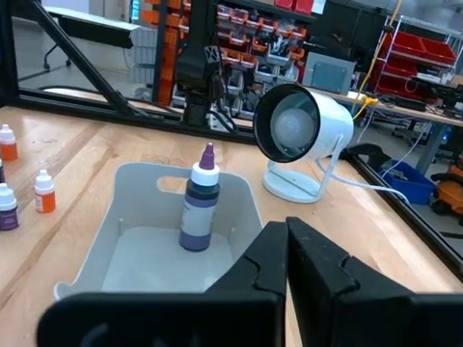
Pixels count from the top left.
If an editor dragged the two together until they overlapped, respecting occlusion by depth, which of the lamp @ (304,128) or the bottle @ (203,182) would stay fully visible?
The bottle
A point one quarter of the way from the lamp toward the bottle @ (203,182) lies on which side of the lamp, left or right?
Left
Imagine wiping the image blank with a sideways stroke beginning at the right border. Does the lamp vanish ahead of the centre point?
Yes
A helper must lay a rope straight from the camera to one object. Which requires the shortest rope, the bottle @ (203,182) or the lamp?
The bottle
